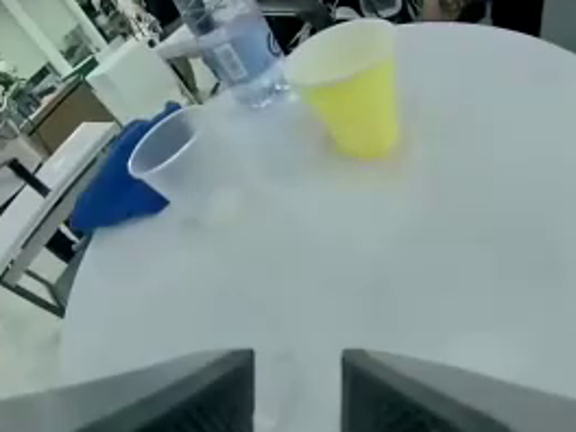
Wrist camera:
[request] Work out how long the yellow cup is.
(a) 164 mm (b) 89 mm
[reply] b
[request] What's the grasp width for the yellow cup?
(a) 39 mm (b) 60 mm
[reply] b
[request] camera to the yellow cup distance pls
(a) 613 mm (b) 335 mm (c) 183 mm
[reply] c
